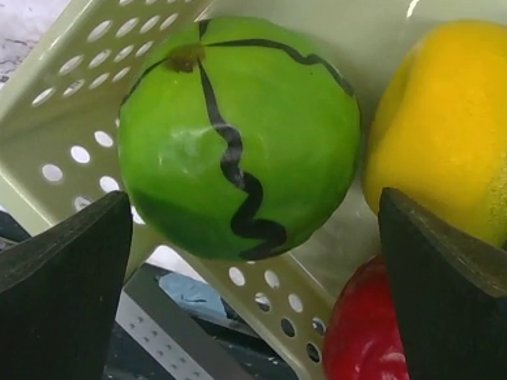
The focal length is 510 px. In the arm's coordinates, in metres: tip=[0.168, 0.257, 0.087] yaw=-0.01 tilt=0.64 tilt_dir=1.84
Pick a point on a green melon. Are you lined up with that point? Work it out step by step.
Green melon: at (240, 130)
Going straight down, the gripper lands at: (253, 201)
Error right in the image ≈ -0.001 m
Error up in the image ≈ 0.023 m
Image right, in the arm's axes = (cos(yaw), sin(yaw)) = (cos(-0.01), sin(-0.01)) = (1.000, -0.010)
Image up, in the arm's axes = (-sin(yaw), cos(yaw)) = (0.010, 1.000)
Move = error right × image right + error up × image up = -0.001 × (1.000, -0.010) + 0.023 × (0.010, 1.000) = (-0.001, 0.023) m
Goal = tip + move = (0.168, 0.257) + (-0.001, 0.023) = (0.167, 0.280) m
Distance to move = √((-0.001)² + 0.023²) = 0.023 m
Lined up (within 0.02 m)? 0.023 ≥ 0.02, so no
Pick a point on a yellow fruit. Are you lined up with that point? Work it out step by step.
Yellow fruit: at (477, 134)
Going straight down, the gripper lands at: (253, 201)
Error right in the image ≈ 0.062 m
Error up in the image ≈ 0.021 m
Image right, in the arm's axes = (cos(yaw), sin(yaw)) = (cos(-0.01), sin(-0.01)) = (1.000, -0.010)
Image up, in the arm's axes = (-sin(yaw), cos(yaw)) = (0.010, 1.000)
Move = error right × image right + error up × image up = 0.062 × (1.000, -0.010) + 0.021 × (0.010, 1.000) = (0.062, 0.020) m
Goal = tip + move = (0.168, 0.257) + (0.062, 0.020) = (0.230, 0.277) m
Distance to move = √(0.062² + 0.020²) = 0.065 m
Lined up (within 0.02 m)? 0.065 ≥ 0.02, so no
